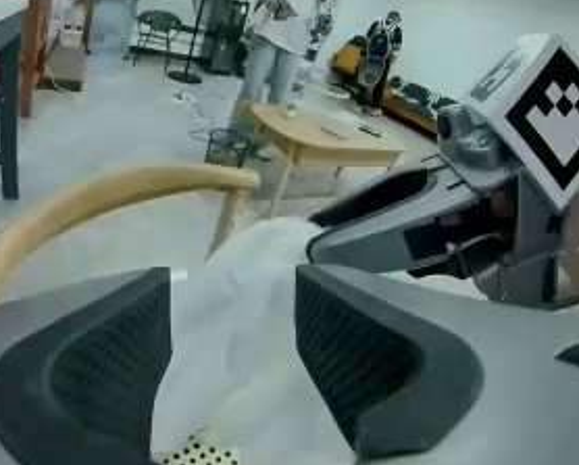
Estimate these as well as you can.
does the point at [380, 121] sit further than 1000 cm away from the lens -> No.
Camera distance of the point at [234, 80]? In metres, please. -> 3.749 m.
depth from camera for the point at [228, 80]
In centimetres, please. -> 363.8 cm.
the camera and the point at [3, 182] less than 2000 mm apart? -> Yes.
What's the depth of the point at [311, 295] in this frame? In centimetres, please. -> 10.1 cm.
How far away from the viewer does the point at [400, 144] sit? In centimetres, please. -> 178.7 cm.
